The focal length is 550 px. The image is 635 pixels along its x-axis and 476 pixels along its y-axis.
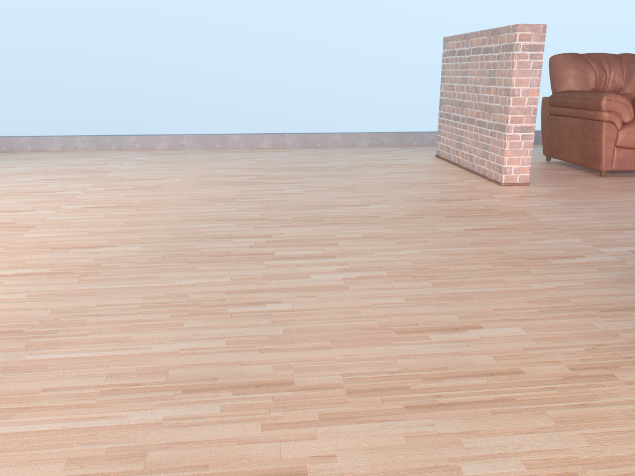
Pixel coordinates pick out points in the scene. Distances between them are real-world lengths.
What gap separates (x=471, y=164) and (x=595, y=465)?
3.47 m

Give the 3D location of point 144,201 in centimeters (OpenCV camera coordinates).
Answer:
(-105, -22, 335)

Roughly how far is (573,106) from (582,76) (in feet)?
1.43

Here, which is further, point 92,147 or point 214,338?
point 92,147

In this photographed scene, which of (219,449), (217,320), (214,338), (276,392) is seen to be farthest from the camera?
(217,320)

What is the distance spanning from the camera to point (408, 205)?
129 inches

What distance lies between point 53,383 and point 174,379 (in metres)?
0.30

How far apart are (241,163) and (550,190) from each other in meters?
2.47

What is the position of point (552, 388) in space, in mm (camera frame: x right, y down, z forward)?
(585, 377, 1371)

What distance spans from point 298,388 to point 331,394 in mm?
86

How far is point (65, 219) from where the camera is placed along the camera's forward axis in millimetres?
2937

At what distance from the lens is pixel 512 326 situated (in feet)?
5.61

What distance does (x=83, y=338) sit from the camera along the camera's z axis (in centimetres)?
163

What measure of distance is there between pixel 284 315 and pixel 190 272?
0.56 m

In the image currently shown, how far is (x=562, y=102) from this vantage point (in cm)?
445

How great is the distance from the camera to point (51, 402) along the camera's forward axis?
4.30 feet

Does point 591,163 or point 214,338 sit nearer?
point 214,338

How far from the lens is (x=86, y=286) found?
2026mm

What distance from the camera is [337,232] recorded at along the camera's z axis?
272 centimetres

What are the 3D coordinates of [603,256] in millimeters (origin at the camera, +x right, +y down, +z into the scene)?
(1231, 79, 2366)

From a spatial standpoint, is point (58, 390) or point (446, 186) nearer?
point (58, 390)

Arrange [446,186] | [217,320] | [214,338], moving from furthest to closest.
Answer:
[446,186] > [217,320] > [214,338]

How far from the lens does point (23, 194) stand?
3.54m
